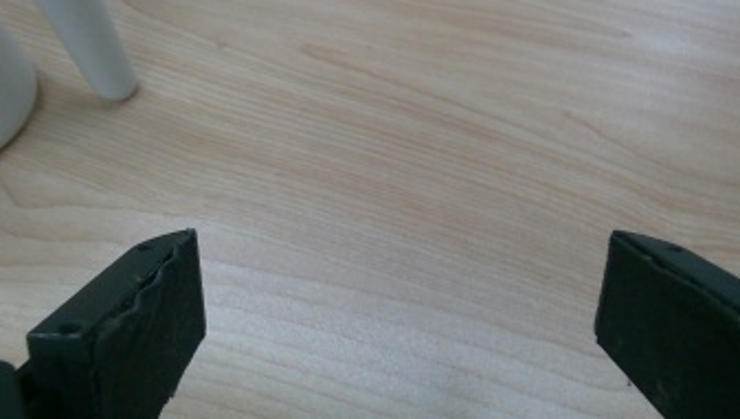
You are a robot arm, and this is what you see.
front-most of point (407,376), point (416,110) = Point (407,376)
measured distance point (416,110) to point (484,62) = 42 mm
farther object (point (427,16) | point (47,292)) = Point (427,16)
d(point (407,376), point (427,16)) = 163 mm
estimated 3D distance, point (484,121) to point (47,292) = 173 mm
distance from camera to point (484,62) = 214 mm
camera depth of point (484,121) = 198 mm
